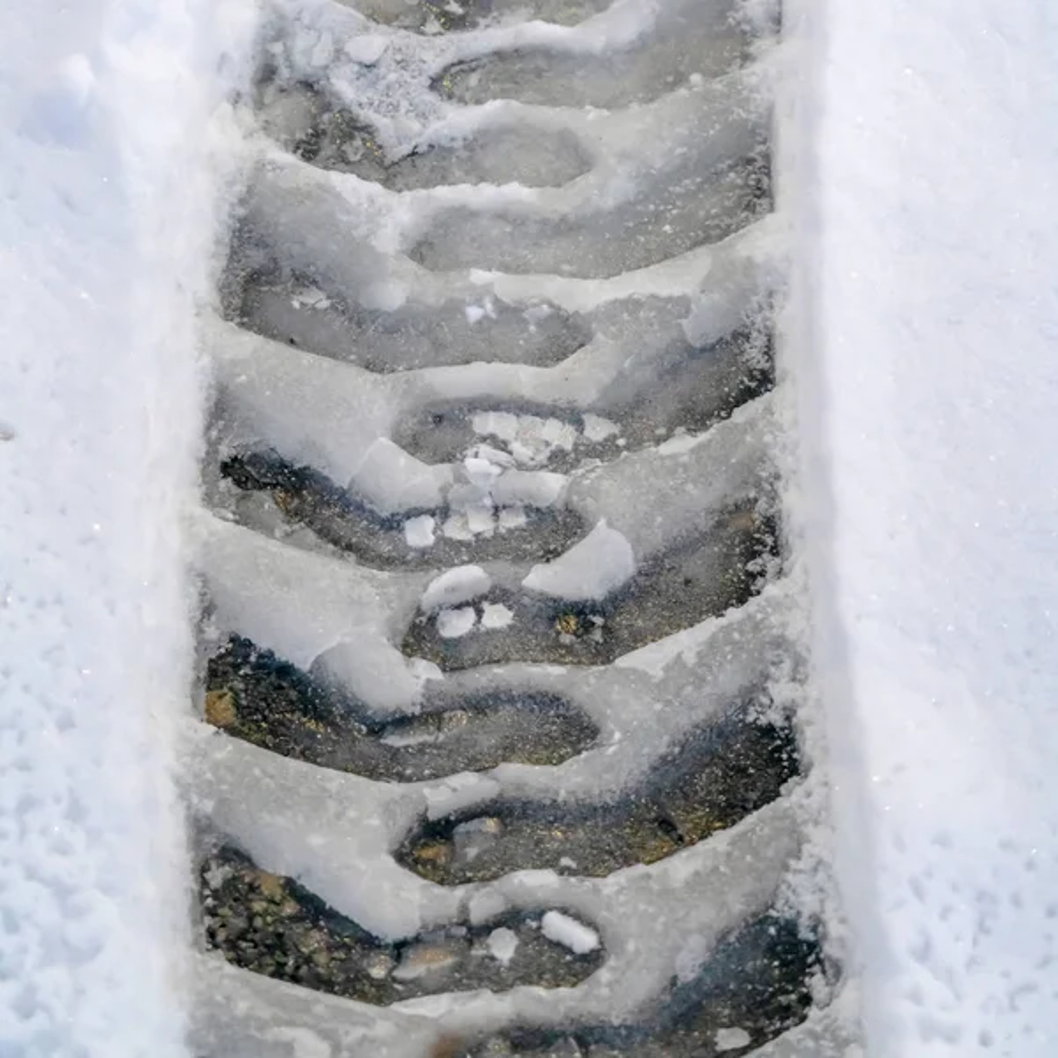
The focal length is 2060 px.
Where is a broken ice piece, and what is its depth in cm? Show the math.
Pixel: (425, 960)
Edge pixels: (394, 970), (457, 951)
Size in pixels = sqrt((457 - 394)^2 + (970 - 951)^2) = 66 px
True size ≈ 4.5 cm
Distance = focal length * true size / size in pixels = 2060 * 4.5 / 66 = 140.5 cm
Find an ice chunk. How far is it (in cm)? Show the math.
Pixel: (586, 566)
Edge pixels: (529, 589), (632, 551)
Size in pixels = sqrt((632 - 529)^2 + (589 - 551)^2) = 110 px
True size ≈ 8.1 cm
Distance = focal length * true size / size in pixels = 2060 * 8.1 / 110 = 151.7 cm
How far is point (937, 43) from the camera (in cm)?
161.8
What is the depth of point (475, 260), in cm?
162.9
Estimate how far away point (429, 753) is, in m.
1.480
